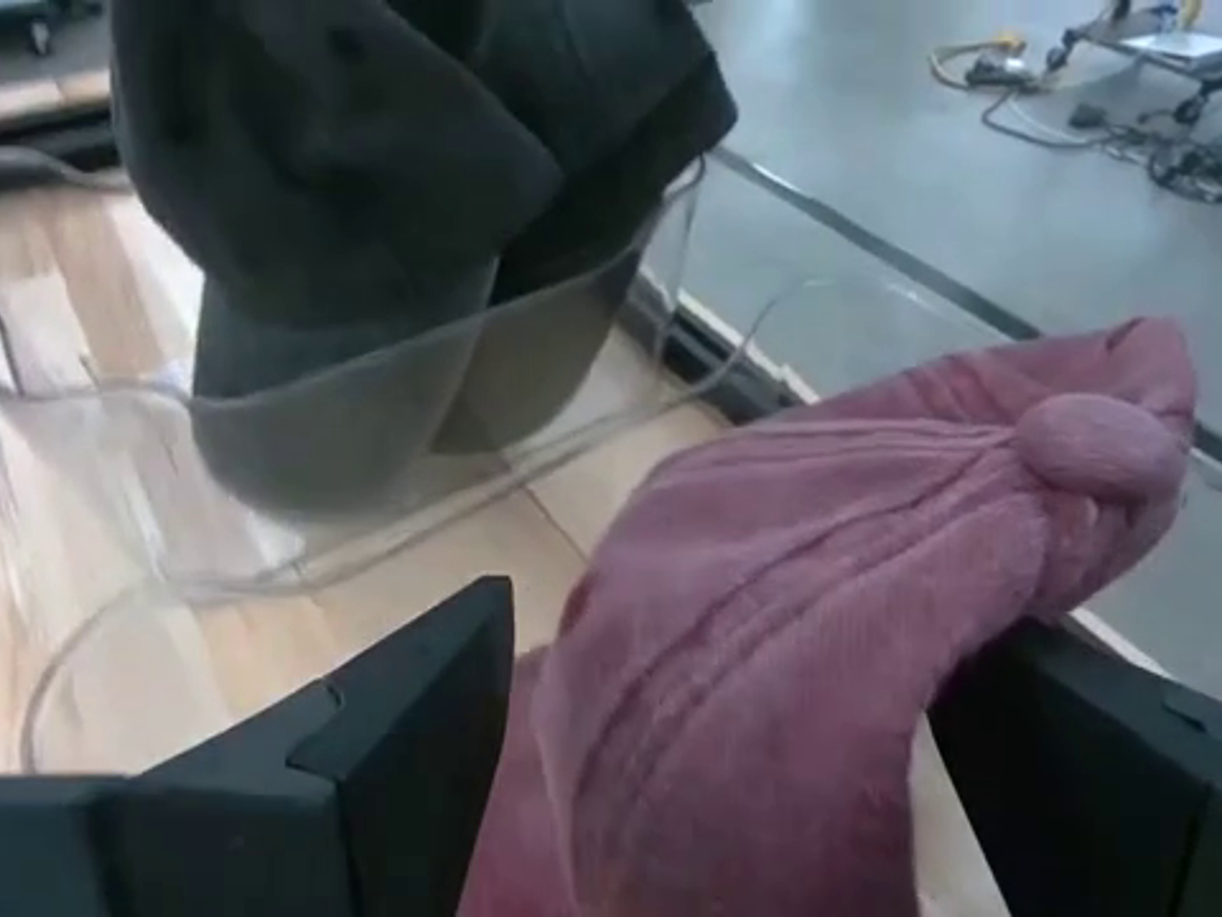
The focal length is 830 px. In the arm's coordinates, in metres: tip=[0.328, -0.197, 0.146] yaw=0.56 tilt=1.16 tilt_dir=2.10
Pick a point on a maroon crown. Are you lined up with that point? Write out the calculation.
Maroon crown: at (838, 635)
Going straight down, the gripper lands: below the image
Error right in the image ≈ 0.010 m
Error up in the image ≈ -0.017 m, ignoring height (the point only appears above the landing spot because of the viewpoint)
Image right, in the arm's axes = (cos(yaw), sin(yaw)) = (cos(0.56), sin(0.56)) = (0.847, 0.531)
Image up, in the arm's axes = (-sin(yaw), cos(yaw)) = (-0.531, 0.847)
Move = error right × image right + error up × image up = 0.010 × (0.847, 0.531) + (-0.017) × (-0.531, 0.847) = (0.017, -0.009) m
New position = tip + move = (0.328, -0.197) + (0.017, -0.009) = (0.345, -0.206) m
Length of the move = √(0.017² + (-0.009)²) = 0.019 m
Lined up (within 0.02 m)? 0.019 < 0.02, so yes
